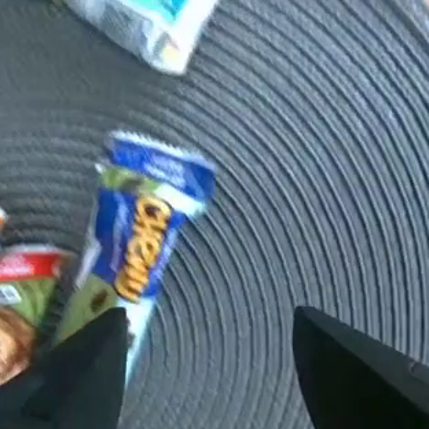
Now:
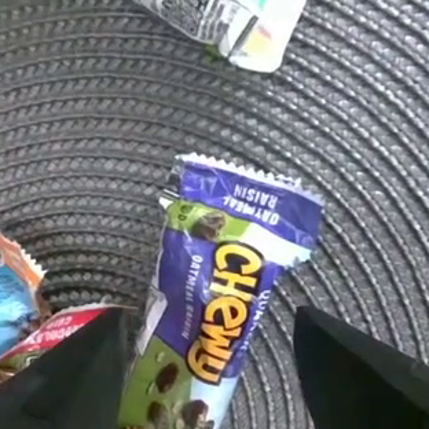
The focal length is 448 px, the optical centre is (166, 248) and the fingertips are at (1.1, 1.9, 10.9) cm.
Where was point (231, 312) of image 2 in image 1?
[148, 247]
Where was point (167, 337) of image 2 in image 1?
[99, 272]
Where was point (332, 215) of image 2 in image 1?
[225, 182]
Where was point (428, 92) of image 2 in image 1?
[292, 97]
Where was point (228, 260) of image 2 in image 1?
[146, 209]
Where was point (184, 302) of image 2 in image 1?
[113, 243]
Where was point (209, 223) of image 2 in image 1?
[133, 183]
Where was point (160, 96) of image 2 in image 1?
[98, 90]
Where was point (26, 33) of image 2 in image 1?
out of view
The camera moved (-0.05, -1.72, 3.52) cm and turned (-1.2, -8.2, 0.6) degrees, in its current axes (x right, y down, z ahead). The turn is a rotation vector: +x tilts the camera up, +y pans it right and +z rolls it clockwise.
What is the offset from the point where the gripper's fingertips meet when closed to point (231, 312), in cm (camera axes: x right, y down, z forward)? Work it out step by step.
In image 1: (148, 247)
Lens distortion: small
Corrected for the turn = (148, 247) rotated by (1.2, 8.2, -0.6) degrees = (212, 237)
Shift in y = 237 - 312 = -75 px
Pixels from centre = 237 - 248 = -11 px
Depth = (focal length · move down - pixels from centre · move ahead) / shift = (448 · (-1.72) - (-11) · 3.52) / (-75) = (-770.56 - (-38.72)) / (-75) = -731.84 / (-75) = 9.8 cm
Right of the camera = (x - centre x) · depth / focal length = (231 - 166) · 9.8 / 448 = 1.4 cm
Down from the camera = (y - centre y) · depth / focal length = (312 - 248) · 9.8 / 448 = 1.4 cm
From the fingertips = (right, down, depth) - fingertips = (1.4, 1.4, 9.8) - (1.1, 1.9, 10.9) = (0.3, -0.5, -1.1) cm
Is that point where the fingertips would close? yes
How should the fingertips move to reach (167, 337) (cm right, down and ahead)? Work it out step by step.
In image 1: (99, 272)
Lens distortion: small
Corrected for the turn = (99, 272) rotated by (1.2, 8.2, -0.6) degrees = (164, 263)
Shift in y = 263 - 337 = -74 px
Pixels from centre = 263 - 248 = 15 px
Depth = (focal length · move down - pixels from centre · move ahead) / shift = (448 · (-1.72) - 15 · 3.52) / (-74) = (-770.56 - 52.8) / (-74) = -823.36 / (-74) = 11.1 cm
Right of the camera = (x - centre x) · depth / focal length = (167 - 166) · 11.1 / 448 = 0.0 cm
Down from the camera = (y - centre y) · depth / focal length = (337 - 248) · 11.1 / 448 = 2.2 cm
From the fingertips = (right, down, depth) - fingertips = (0.0, 2.2, 11.1) - (1.1, 1.9, 10.9) = (-1.1, 0.3, 0.2) cm
Is that point where the fingertips would close? yes
